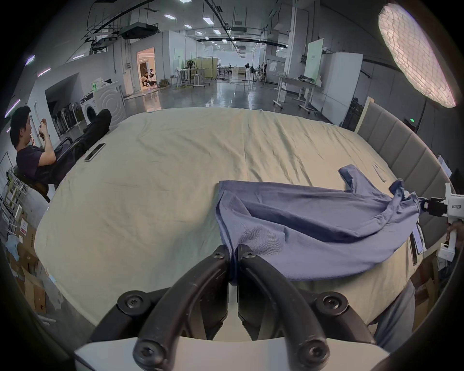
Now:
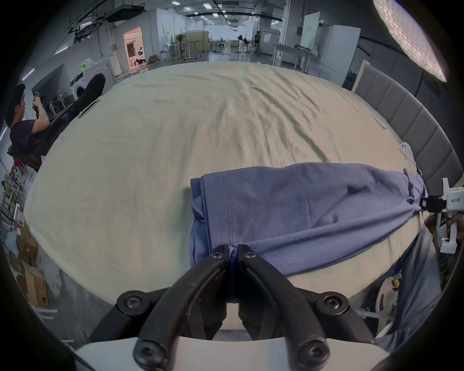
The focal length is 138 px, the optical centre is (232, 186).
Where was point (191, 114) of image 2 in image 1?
[189, 222]
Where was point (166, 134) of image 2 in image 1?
[170, 247]
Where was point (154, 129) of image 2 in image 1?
[159, 236]
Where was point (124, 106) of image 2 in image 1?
[128, 179]
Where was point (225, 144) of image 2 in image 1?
hidden
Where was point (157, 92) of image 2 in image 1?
[159, 168]
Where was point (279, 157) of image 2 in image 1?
hidden
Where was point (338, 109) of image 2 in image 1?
[336, 182]
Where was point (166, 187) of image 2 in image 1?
hidden
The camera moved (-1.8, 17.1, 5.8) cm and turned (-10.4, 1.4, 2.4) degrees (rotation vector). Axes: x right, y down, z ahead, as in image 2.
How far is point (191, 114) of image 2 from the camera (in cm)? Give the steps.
Same point in image 1: (189, 222)
Lens distortion: too large to triangulate
Depth by eye: about 23.8 cm
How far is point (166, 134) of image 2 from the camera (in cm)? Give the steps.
Same point in image 1: (170, 247)
Lens distortion: too large to triangulate
Depth by eye: about 20.4 cm
